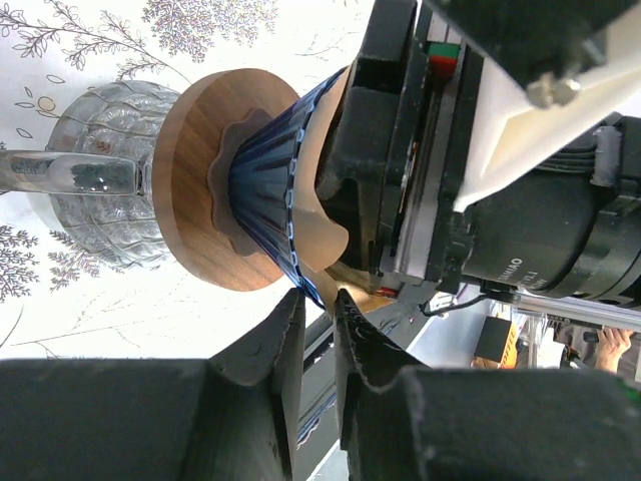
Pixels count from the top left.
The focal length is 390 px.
Along the camera's viewing axis, the filter located at 323,235 is 12 cm out.
The direct distance between the spot at 100,337 and the filter located at 323,235 works out to 19 cm.
Looking through the camera, the spot at 100,337 is about 24 cm away.
The camera is separated from the dripper located at 262,190 by 13 cm.
Measured from the camera, the spot at 140,314 is 26 cm away.
